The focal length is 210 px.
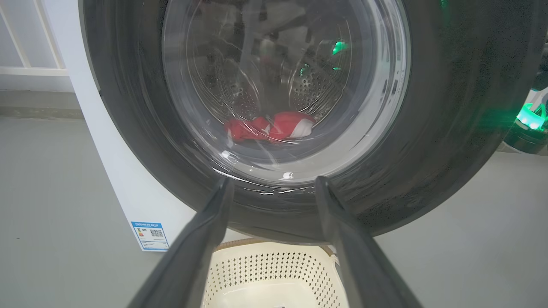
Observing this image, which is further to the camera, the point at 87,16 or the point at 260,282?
the point at 260,282

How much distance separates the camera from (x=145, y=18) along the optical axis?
235 millimetres

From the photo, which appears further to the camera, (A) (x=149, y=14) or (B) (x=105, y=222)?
(B) (x=105, y=222)

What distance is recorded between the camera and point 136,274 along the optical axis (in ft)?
1.551

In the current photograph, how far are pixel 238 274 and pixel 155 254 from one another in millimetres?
238

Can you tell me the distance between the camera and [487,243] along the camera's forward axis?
54.9 cm

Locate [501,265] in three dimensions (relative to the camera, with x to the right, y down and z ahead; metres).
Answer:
(0.581, 0.294, 0.496)

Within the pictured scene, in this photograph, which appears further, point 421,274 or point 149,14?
point 421,274

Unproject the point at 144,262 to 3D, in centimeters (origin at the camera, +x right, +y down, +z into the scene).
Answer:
(-32.3, 27.6, 49.7)

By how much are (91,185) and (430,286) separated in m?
1.049

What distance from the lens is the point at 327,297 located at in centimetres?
41.3

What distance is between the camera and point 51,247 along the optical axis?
0.512m

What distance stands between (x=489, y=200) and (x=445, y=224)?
0.251m

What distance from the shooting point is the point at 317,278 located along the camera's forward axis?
444mm

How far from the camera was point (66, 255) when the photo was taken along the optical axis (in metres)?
0.500

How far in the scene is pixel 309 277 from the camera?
45.7 centimetres

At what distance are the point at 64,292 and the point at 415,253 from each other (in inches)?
33.20

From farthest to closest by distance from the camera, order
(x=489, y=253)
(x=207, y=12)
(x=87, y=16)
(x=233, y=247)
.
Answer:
(x=489, y=253)
(x=233, y=247)
(x=207, y=12)
(x=87, y=16)

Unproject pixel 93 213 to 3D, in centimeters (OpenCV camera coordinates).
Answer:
(-55.3, 19.2, 60.7)

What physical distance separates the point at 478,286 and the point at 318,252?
0.407 m

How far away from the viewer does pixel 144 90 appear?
266mm

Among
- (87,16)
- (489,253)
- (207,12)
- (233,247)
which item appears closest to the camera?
(87,16)

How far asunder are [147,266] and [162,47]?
0.497m
